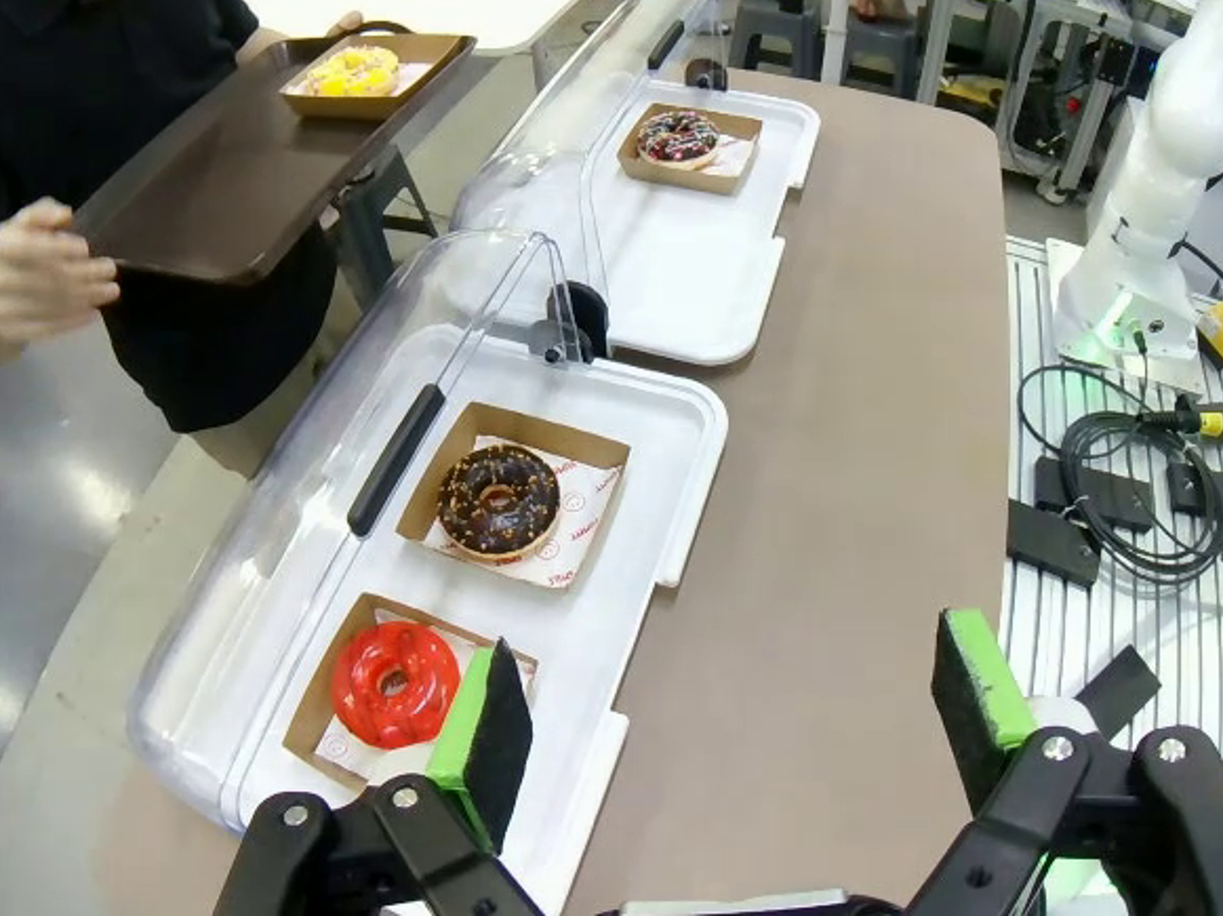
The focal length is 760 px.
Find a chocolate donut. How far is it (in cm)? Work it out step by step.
Position in the image: (499, 495)
Edges: (438, 502), (558, 502)
Apparent size = 558 - 438 = 120 px
Physical size: about 9.0 cm
Depth = focal length * physical size / apparent size = 760 * 9.0 / 120 = 57.0 cm
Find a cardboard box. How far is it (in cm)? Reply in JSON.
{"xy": [742, 127], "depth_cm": 87.0}
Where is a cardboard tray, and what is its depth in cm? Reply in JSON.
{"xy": [434, 51], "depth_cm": 63.7}
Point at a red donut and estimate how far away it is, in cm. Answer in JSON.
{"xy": [396, 674], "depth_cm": 47.8}
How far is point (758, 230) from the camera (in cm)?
76.8
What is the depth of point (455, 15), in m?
1.177
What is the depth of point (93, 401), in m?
1.720
